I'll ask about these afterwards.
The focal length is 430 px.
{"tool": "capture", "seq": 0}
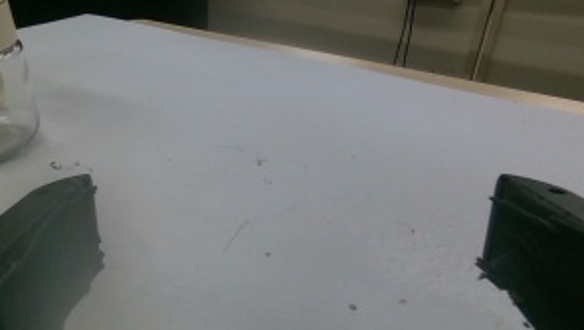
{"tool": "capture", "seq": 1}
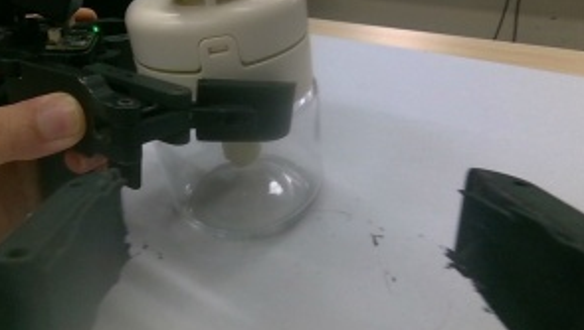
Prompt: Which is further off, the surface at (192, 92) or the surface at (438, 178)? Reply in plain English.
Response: The surface at (438, 178) is farther.

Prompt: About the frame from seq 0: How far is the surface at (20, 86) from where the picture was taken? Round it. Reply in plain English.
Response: The depth is 0.26 m.

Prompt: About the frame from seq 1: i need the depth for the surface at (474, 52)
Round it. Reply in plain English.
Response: It's 0.43 m away.

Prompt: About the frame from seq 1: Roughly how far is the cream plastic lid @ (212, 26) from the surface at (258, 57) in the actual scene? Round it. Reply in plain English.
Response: It comes to 0.02 m.

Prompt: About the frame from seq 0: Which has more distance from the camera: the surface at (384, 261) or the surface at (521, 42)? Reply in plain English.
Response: The surface at (521, 42) sits farther back.

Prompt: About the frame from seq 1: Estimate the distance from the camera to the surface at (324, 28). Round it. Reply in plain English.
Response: About 0.53 m.

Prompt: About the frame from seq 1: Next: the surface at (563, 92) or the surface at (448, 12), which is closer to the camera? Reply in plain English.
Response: The surface at (563, 92), I think.

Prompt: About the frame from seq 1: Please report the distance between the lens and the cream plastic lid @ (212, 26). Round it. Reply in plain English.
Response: I'd say 0.15 m.

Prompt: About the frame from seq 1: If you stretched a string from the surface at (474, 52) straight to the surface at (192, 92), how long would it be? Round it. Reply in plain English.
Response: 0.35 m or so.

